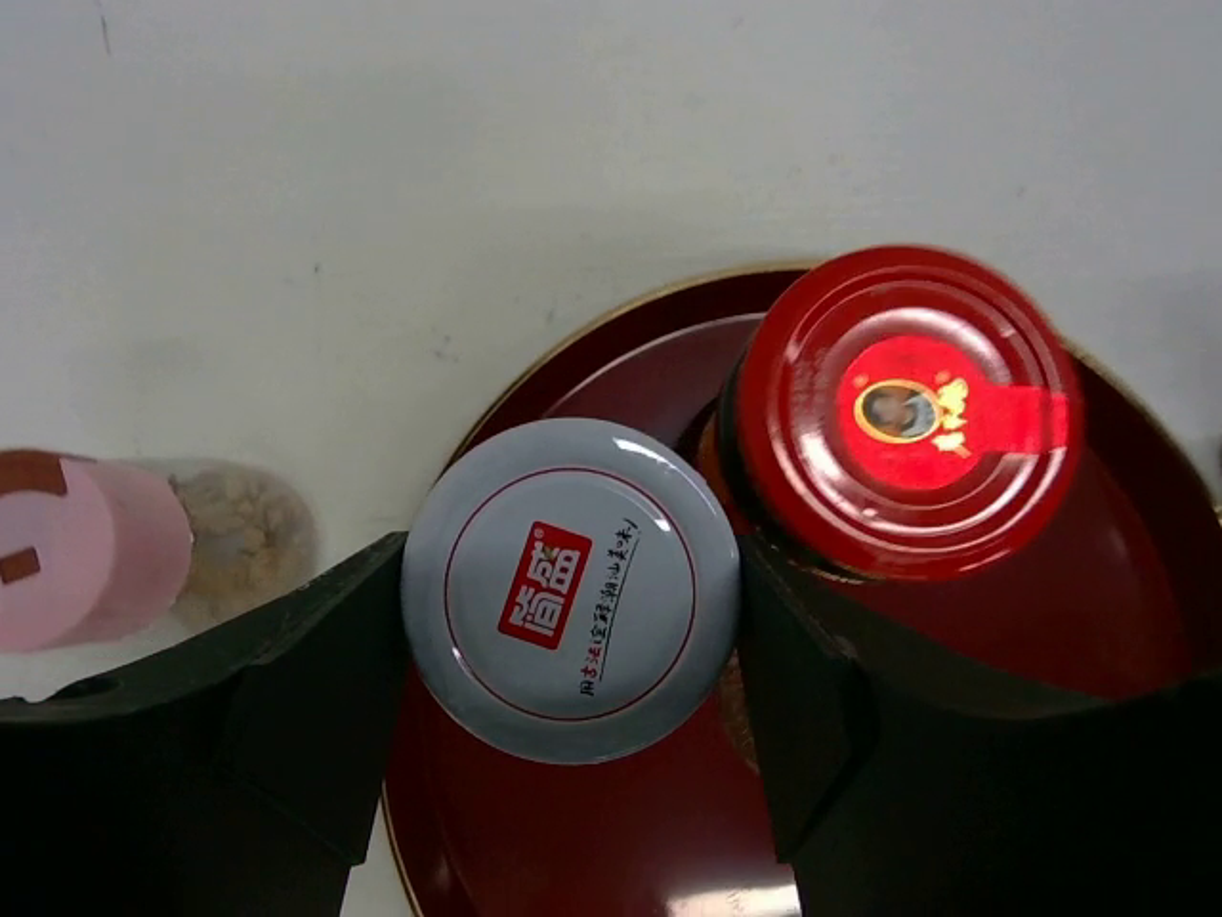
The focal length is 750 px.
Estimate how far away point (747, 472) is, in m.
0.148
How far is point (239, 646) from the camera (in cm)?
8.8
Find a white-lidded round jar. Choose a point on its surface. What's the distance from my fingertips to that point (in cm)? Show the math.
Where the fingertips would meet: pixel (573, 552), depth: about 14.9 cm
White-lidded round jar: pixel (568, 589), depth: about 13.1 cm
Ahead = object depth - fingertip depth = 13.1 - 14.9 = -1.8 cm
Right of the fingertips: about 0.0 cm
Down from the fingertips: about 0.4 cm
Distance = sqrt(ahead^2 + right^2 + down^2) = sqrt((-1.8)^2 + 0.0^2 + 0.4^2) = 1.8 cm
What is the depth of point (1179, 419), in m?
0.285
